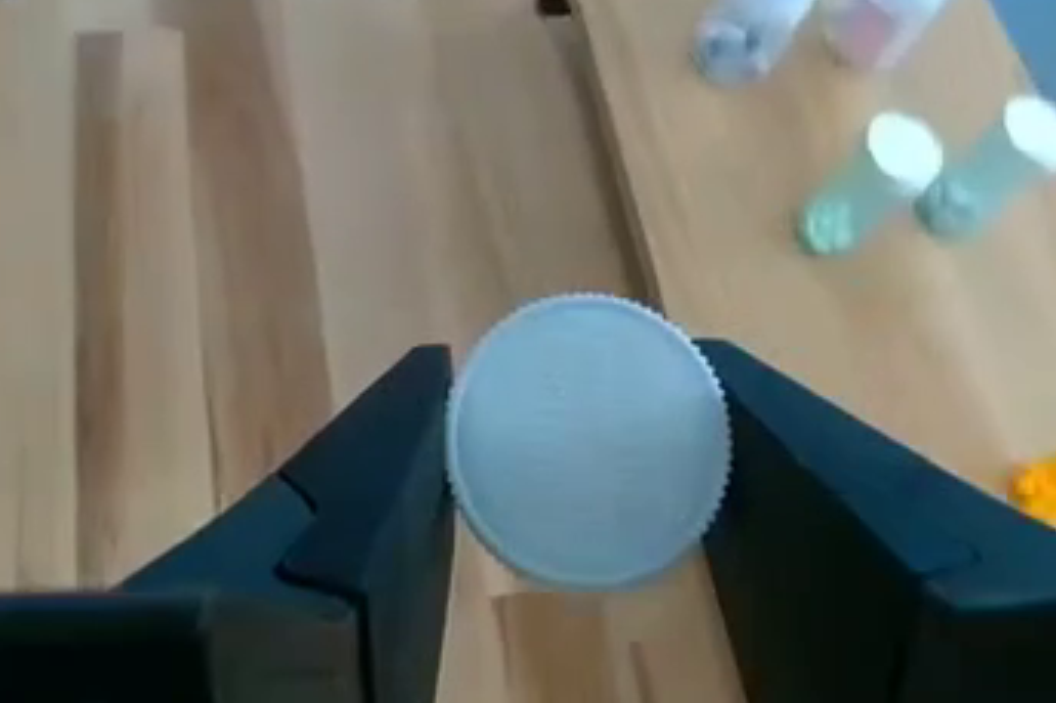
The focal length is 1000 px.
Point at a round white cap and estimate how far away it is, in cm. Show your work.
Pixel: (584, 409)
Endpoints: (587, 296), (587, 587)
Apparent span = 587 - 296 = 291 px
Physical span ~ 2.6 cm
Distance = focal length * physical span / apparent span = 1000 * 2.6 / 291 = 8.9 cm
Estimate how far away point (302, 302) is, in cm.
37.6
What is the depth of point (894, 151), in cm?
32.0
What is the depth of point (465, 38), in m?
0.45
